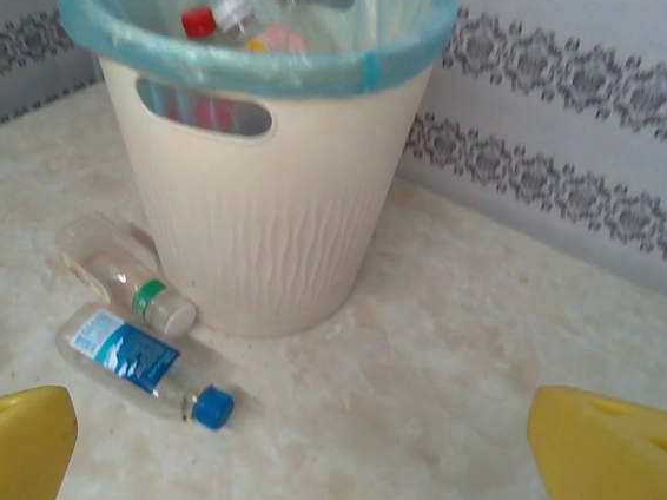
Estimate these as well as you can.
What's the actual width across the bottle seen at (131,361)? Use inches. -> About 2.2 inches across.
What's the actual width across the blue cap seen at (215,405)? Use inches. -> About 1.2 inches across.
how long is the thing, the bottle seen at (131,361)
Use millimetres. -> I'd put the bottle seen at (131,361) at 163 millimetres.
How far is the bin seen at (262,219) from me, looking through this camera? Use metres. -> Around 0.331 metres.
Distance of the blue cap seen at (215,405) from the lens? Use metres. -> Around 0.370 metres.
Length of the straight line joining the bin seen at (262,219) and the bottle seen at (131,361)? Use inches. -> The distance is about 6.4 inches.
